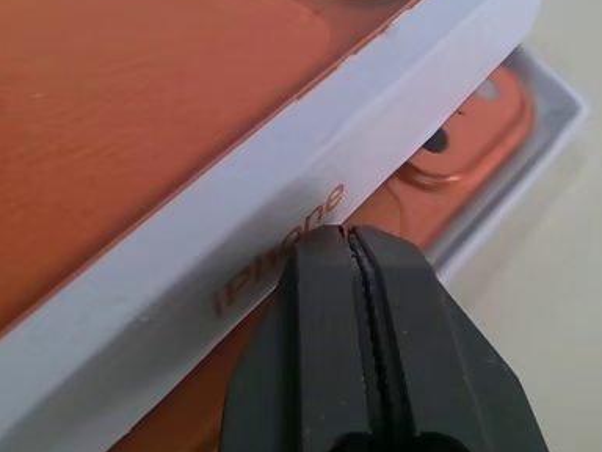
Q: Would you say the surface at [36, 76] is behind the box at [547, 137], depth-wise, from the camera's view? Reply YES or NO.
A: NO
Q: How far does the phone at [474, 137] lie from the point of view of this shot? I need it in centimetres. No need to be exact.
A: 13cm
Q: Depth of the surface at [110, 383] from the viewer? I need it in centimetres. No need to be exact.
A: 8cm
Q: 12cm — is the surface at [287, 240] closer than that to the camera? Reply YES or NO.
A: YES
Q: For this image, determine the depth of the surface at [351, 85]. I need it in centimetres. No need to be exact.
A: 10cm
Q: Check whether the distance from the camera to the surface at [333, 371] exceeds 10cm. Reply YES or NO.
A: NO
